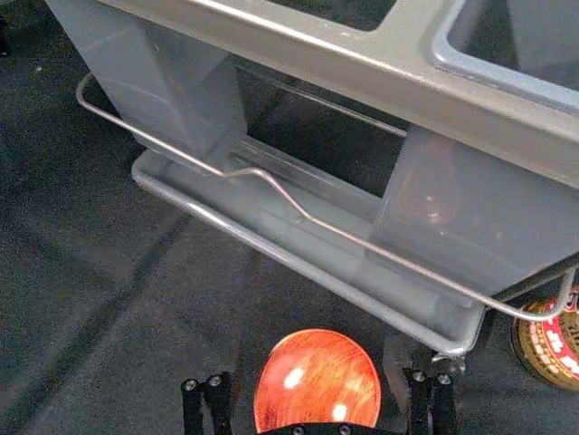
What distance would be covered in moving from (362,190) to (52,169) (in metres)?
0.224

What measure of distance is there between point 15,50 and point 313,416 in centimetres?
38.7

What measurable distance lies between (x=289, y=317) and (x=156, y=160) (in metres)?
0.136

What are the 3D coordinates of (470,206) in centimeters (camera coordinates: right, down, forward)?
(5.7, -0.4, 11.0)

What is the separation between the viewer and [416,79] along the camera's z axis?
0.074m

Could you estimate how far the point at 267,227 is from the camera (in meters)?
0.225

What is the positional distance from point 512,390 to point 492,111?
183 millimetres

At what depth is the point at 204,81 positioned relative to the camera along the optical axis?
15.9 centimetres

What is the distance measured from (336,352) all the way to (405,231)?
0.076 m

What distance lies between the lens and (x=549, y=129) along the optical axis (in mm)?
67

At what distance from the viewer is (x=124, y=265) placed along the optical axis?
8.96 inches

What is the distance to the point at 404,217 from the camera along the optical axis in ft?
0.441

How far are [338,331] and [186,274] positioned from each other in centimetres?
9.9

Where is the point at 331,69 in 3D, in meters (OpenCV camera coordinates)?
(0.010, -0.035, 0.082)

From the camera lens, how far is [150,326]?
211mm

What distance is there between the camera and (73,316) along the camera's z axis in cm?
21.5

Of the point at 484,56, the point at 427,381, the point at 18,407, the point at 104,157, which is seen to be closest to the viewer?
the point at 484,56

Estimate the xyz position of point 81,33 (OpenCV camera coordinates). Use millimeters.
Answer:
(-84, -75, 143)

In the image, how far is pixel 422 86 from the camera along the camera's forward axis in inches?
2.91

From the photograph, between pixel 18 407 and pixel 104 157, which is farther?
pixel 104 157

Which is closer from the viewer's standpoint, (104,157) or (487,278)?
(487,278)

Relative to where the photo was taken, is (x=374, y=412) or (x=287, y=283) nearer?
(x=374, y=412)

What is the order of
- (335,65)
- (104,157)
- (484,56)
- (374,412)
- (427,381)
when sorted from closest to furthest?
1. (335,65)
2. (484,56)
3. (427,381)
4. (374,412)
5. (104,157)
